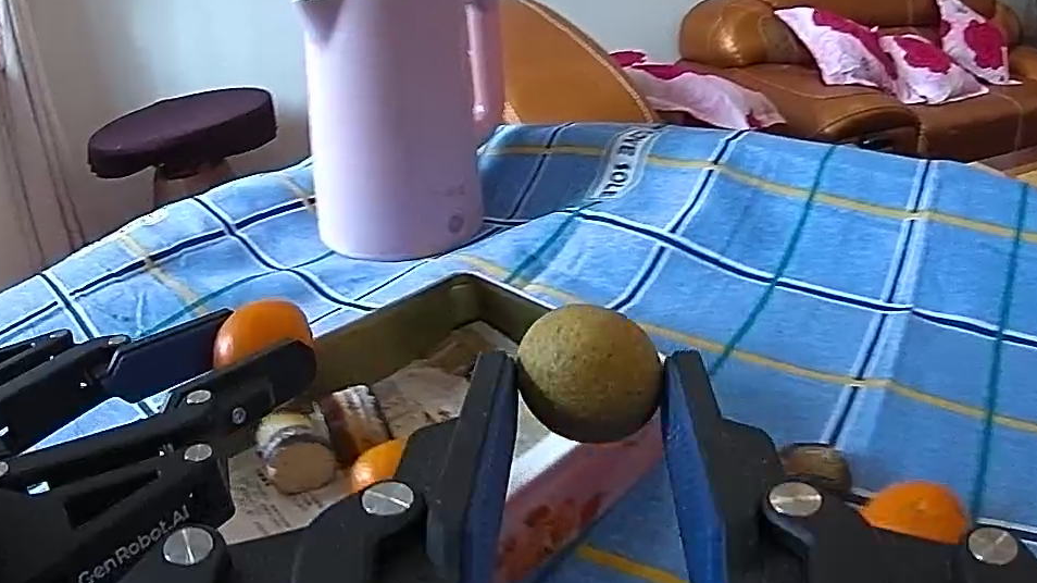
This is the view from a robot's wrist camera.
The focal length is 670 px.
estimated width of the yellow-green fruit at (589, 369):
0.025 metres
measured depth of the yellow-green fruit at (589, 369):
0.112 metres
